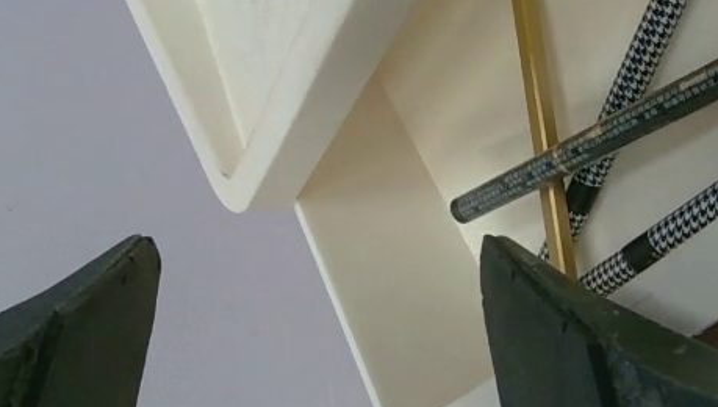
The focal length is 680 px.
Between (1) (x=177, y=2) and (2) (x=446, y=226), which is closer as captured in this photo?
(2) (x=446, y=226)

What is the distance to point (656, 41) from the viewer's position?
0.192 meters

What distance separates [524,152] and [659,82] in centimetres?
6.0

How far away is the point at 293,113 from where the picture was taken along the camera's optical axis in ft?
0.697

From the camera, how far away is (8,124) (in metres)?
0.478

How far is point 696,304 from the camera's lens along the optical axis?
0.127 metres

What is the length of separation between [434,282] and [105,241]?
0.331 m

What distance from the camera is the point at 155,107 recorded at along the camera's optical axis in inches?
20.88

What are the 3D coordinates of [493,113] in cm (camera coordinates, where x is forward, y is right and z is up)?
(25.7, 5.0, 3.4)

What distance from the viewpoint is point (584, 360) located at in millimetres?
92

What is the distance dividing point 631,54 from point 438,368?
12.3 cm

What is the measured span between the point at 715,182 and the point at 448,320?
10.8 cm

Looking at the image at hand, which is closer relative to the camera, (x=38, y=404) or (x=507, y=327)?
(x=38, y=404)

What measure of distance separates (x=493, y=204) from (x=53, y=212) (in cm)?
38.4

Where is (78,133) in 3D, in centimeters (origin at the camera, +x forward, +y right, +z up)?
(50.2, -21.4, 5.3)

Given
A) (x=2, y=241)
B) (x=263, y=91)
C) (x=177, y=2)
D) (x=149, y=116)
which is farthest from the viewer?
(x=149, y=116)

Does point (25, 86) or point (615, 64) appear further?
point (25, 86)

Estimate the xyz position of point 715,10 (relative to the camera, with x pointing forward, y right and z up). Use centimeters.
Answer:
(17.8, 9.3, 5.1)

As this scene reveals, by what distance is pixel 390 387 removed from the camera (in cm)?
23.7

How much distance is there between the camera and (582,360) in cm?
9.3

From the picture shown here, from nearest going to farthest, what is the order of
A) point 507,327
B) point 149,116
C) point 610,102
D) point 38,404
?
point 38,404
point 507,327
point 610,102
point 149,116

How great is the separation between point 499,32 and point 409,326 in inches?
4.44

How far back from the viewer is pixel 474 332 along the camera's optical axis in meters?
0.261
